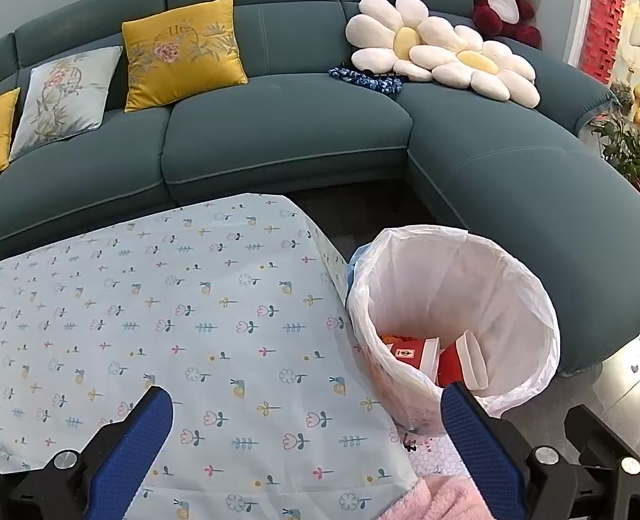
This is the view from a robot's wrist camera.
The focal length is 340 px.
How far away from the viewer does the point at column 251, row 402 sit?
About 0.305 meters.
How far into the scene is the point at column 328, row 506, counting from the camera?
About 0.237 meters.
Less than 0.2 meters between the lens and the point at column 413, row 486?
No.
